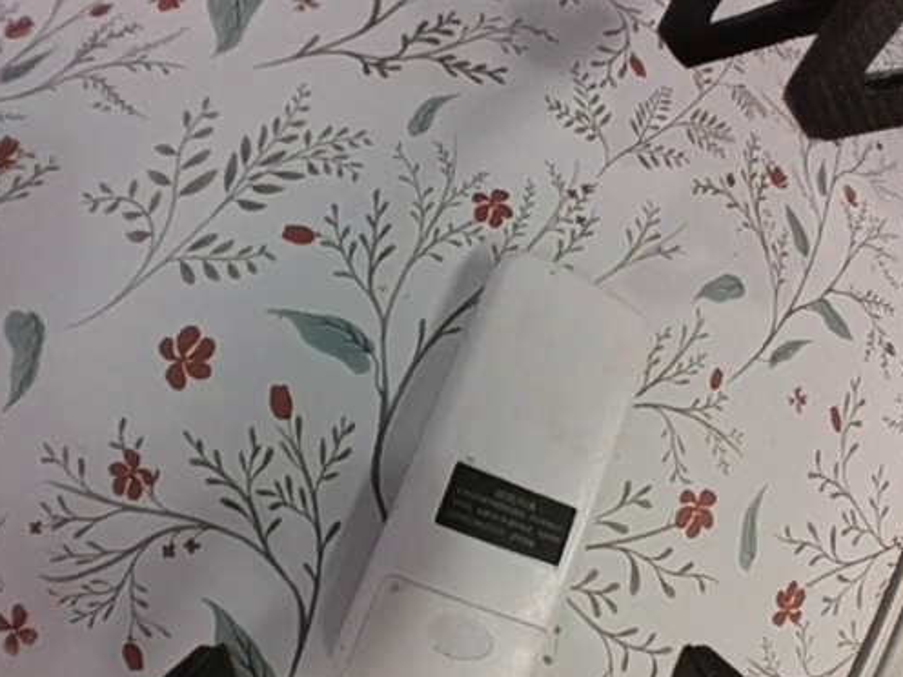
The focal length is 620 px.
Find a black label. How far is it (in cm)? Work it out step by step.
Pixel: (487, 508)
Edge pixels: (494, 545), (518, 486)
Size in pixels = √((518 − 494)² + (545 − 486)²) = 64 px
Actual size ≈ 1.7 cm
Depth = focal length × actual size / size in pixels = 620 × 1.7 / 64 = 16.5 cm
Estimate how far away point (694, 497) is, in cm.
19.9
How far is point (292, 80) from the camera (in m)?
0.18
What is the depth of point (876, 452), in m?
0.23
